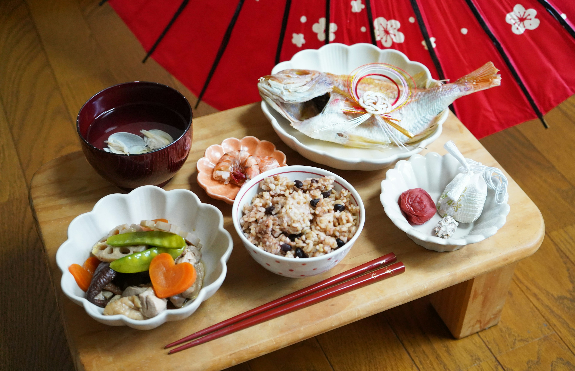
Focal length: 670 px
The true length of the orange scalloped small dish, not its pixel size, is 86 millimetres.
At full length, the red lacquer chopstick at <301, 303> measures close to 222 millimetres.
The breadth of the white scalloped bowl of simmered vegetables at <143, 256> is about 150 millimetres.
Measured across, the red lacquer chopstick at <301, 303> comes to 7 millimetres.
